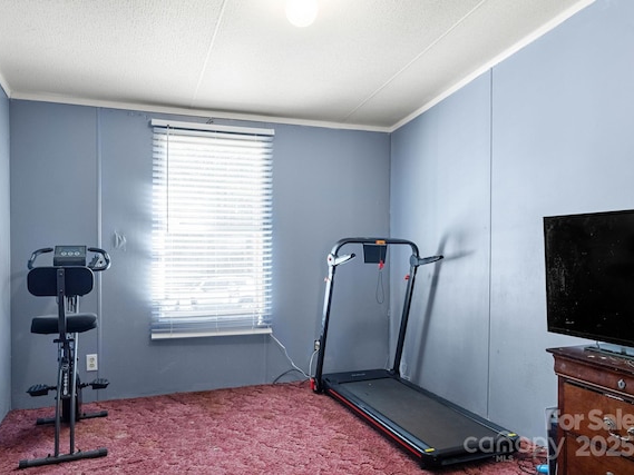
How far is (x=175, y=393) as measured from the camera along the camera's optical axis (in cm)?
350

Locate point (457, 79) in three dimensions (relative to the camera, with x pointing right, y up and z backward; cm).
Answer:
(101, 114, -310)

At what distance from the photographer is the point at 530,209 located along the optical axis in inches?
101

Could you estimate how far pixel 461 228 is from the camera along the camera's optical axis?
3160 millimetres

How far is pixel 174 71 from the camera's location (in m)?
2.90

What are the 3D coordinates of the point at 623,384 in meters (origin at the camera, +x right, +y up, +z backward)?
(1.10, -0.53, -1.58)

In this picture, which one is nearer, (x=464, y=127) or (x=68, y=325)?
(x=68, y=325)

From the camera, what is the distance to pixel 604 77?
84.1 inches

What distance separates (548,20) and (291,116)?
6.88 ft

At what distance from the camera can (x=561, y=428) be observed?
184 centimetres

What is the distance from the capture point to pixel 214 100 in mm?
3445

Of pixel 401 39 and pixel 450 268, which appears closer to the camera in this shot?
pixel 401 39

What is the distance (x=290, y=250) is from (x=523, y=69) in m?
2.24

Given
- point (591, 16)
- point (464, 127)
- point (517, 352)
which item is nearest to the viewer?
point (591, 16)

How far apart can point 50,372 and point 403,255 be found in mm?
3022

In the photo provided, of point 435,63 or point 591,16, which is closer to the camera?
point 591,16

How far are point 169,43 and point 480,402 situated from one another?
9.97 feet

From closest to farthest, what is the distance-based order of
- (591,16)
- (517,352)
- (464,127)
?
1. (591,16)
2. (517,352)
3. (464,127)

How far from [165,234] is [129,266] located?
1.24ft

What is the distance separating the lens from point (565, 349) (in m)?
1.85

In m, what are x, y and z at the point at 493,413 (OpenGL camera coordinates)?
(1.14, -1.14, -2.81)

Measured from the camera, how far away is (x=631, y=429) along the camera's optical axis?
61.1 inches

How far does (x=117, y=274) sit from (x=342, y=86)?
2293 mm
